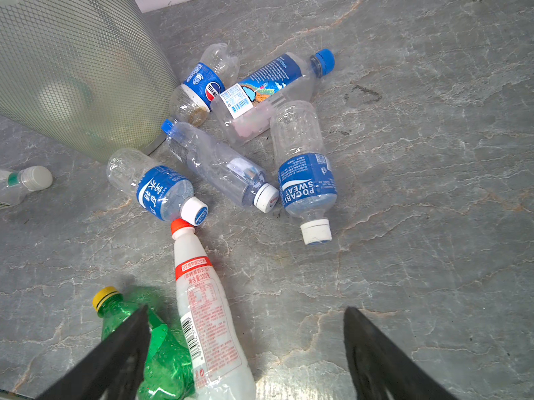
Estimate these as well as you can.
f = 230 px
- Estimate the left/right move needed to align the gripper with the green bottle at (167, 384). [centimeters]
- left: 7.6 centimeters
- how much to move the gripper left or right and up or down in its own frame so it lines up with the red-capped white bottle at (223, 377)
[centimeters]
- left: 1.9 centimeters / down: 14.9 centimeters
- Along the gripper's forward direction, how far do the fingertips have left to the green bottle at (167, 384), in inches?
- 2.3 inches
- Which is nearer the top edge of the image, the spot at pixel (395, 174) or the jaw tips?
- the spot at pixel (395, 174)
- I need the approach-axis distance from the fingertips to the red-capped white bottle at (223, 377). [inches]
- 2.1 inches
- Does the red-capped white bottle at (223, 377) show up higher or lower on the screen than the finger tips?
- lower
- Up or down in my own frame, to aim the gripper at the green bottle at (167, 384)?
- down
